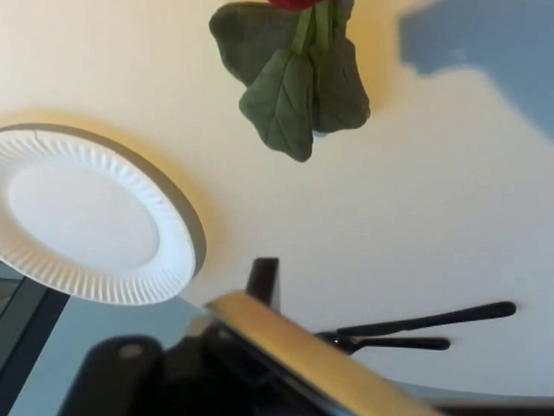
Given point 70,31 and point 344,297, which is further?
point 344,297

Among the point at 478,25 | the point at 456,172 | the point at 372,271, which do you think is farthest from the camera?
the point at 372,271

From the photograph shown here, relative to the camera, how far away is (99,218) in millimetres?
525

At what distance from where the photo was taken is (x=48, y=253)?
574mm

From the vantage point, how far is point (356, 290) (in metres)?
0.546

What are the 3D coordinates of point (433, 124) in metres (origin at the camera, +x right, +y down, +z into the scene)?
(0.113, -0.060, 0.388)

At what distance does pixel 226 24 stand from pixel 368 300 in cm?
32.0

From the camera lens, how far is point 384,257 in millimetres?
503

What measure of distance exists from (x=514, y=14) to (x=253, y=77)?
16.9cm

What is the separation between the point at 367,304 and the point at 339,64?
30.0 cm

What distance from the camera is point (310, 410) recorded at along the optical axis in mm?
85

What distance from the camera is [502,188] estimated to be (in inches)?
16.42

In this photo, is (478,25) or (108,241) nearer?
(478,25)

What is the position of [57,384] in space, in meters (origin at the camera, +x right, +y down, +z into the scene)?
(-0.550, 0.448, 1.450)

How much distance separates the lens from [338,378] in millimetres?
88

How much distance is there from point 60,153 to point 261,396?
0.410 m

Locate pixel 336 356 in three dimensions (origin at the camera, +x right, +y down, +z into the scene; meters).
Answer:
(0.010, 0.026, 0.094)

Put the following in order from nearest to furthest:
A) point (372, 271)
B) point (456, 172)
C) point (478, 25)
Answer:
point (478, 25) → point (456, 172) → point (372, 271)

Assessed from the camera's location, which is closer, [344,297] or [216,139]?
[216,139]

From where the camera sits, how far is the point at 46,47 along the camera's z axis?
1.329ft

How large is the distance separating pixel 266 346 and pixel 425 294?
45.6 cm

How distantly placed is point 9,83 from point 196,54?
15.5cm

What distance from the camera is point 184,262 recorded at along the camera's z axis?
527mm
